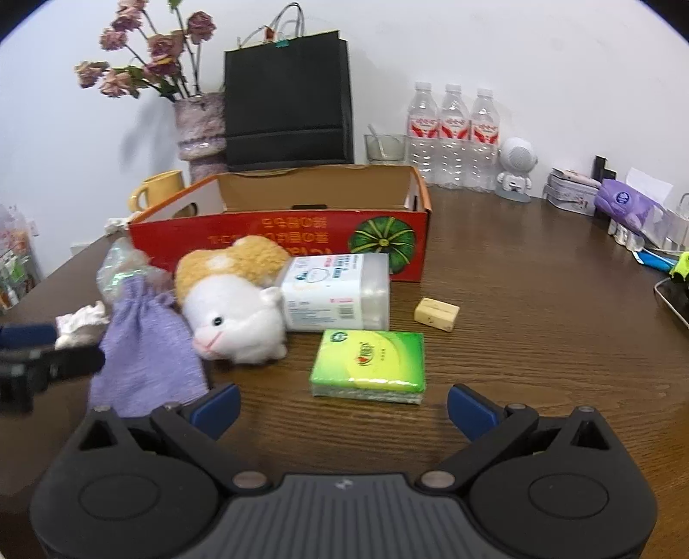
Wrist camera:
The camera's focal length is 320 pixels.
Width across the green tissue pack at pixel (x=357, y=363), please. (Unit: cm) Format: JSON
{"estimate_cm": 6.4}

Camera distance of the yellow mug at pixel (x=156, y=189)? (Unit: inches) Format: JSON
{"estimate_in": 21.4}

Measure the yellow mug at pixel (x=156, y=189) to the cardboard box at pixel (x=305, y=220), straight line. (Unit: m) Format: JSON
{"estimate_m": 0.483}

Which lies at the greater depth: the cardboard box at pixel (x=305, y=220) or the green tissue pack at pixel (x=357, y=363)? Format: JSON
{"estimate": "cardboard box"}

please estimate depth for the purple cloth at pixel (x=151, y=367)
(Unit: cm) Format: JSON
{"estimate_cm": 19.4}

